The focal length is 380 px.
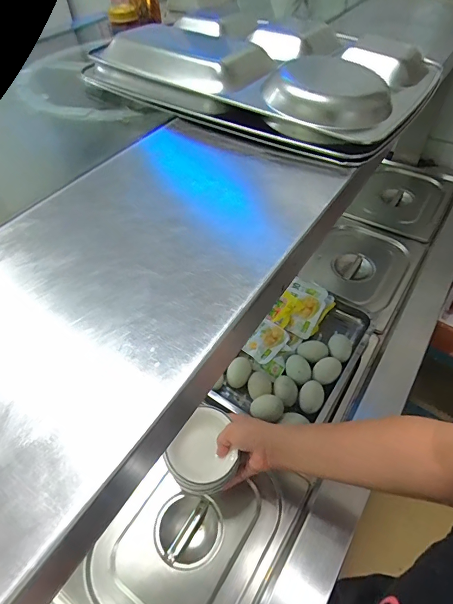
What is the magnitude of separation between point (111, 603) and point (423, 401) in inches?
53.01

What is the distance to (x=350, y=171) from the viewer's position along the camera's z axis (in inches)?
12.14

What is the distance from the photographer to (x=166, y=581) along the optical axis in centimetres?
54.5

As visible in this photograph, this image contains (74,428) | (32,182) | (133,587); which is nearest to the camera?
(133,587)

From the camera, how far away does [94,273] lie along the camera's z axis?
1.846 ft

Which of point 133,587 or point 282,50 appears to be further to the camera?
point 133,587

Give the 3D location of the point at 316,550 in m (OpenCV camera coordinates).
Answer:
(0.132, 0.364, 0.560)

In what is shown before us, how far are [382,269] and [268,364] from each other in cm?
43.7

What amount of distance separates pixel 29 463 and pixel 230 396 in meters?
0.88

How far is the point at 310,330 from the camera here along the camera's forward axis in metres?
0.77

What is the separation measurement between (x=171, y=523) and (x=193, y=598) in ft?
0.32

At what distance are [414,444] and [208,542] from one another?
0.34 metres

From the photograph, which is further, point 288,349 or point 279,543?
point 288,349

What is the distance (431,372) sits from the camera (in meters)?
1.45

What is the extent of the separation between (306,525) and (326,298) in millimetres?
427

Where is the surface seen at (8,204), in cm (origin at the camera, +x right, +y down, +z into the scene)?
(-95.5, -42.7, 167.9)

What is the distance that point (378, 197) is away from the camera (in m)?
1.13

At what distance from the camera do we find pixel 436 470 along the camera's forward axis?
1.290 feet

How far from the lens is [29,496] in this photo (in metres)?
1.25

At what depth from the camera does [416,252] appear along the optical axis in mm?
961

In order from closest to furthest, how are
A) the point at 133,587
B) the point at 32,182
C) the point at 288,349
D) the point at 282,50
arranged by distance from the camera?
the point at 282,50, the point at 133,587, the point at 288,349, the point at 32,182

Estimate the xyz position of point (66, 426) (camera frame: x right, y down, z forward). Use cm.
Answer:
(-52.1, 40.7, 125.2)

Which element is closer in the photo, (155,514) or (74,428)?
(155,514)
